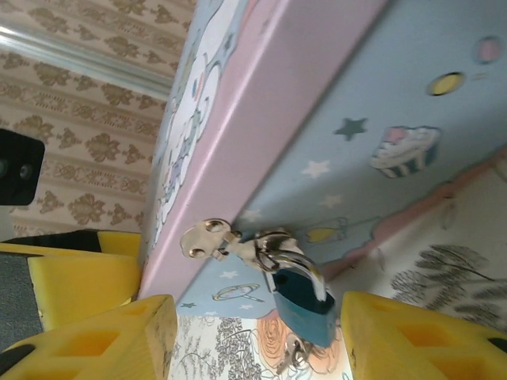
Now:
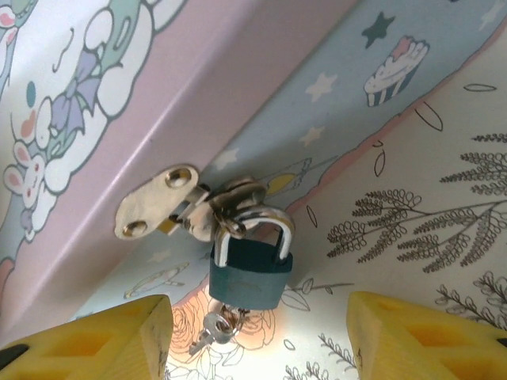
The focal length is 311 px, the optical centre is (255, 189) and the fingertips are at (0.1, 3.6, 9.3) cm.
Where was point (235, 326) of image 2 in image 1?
[306, 349]
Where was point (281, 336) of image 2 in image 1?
[342, 367]
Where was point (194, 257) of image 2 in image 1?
[262, 281]
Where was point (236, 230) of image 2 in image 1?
[271, 267]
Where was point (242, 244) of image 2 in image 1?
[294, 278]
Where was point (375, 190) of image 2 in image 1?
[441, 243]
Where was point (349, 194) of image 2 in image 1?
[416, 244]
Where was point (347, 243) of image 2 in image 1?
[407, 293]
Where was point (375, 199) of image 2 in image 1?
[438, 253]
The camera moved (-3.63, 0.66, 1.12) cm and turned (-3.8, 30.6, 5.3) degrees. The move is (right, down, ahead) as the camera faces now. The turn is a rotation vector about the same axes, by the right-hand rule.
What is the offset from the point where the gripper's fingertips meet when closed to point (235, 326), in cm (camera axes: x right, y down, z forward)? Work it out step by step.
Match in image 1: (306, 349)
Lens distortion: small
With the camera's turn undone = (306, 349) rotated by (3.8, -30.6, -5.3) degrees = (150, 332)
Shift in x = 150 - 235 = -85 px
Pixels from centre = 150 - 255 = -105 px
Depth = (focal length · move right - pixels from centre · move ahead) / shift = (311 · (-3.63) - (-105) · 1.12) / (-85) = (-1128.93 - (-117.6)) / (-85) = -1011.33 / (-85) = 11.9 cm
Right of the camera = (x - centre x) · depth / focal length = (235 - 255) · 11.9 / 311 = -0.8 cm
Down from the camera = (y - centre y) · depth / focal length = (326 - 189) · 11.9 / 311 = 5.2 cm
From the fingertips = (right, down, depth) - fingertips = (-0.8, 5.2, 11.9) - (0.1, 3.6, 9.3) = (-0.9, 1.6, 2.6) cm
Would the fingertips close on that exact spot? no
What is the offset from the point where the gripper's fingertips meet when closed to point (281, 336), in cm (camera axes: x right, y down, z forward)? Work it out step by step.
Match in image 1: (342, 367)
Lens distortion: small
With the camera's turn undone = (342, 367) rotated by (3.8, -30.6, -5.3) degrees = (187, 337)
Shift in x = 187 - 281 = -94 px
Pixels from centre = 187 - 255 = -68 px
Depth = (focal length · move right - pixels from centre · move ahead) / shift = (311 · (-3.63) - (-68) · 1.12) / (-94) = (-1128.93 - (-76.16)) / (-94) = -1052.77 / (-94) = 11.2 cm
Right of the camera = (x - centre x) · depth / focal length = (281 - 255) · 11.2 / 311 = 0.9 cm
Down from the camera = (y - centre y) · depth / focal length = (336 - 189) · 11.2 / 311 = 5.3 cm
From the fingertips = (right, down, depth) - fingertips = (0.9, 5.3, 11.2) - (0.1, 3.6, 9.3) = (0.8, 1.7, 1.9) cm
Would the fingertips close on that exact spot? no
